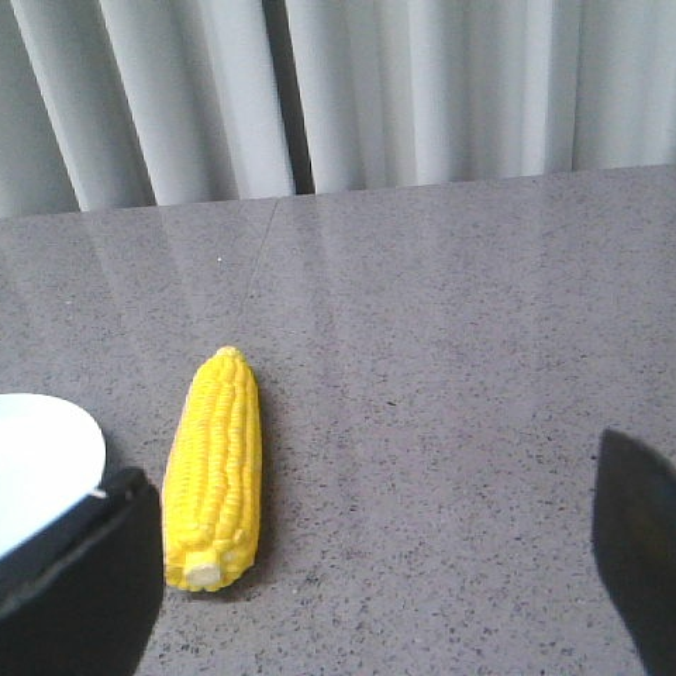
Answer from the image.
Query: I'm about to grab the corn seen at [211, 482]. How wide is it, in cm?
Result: It's about 4.7 centimeters across.
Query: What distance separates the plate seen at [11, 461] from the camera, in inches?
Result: Roughly 17.0 inches.
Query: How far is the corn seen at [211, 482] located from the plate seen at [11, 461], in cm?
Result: roughly 16.9 centimeters
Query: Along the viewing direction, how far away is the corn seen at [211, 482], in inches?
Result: It's about 13.4 inches away.
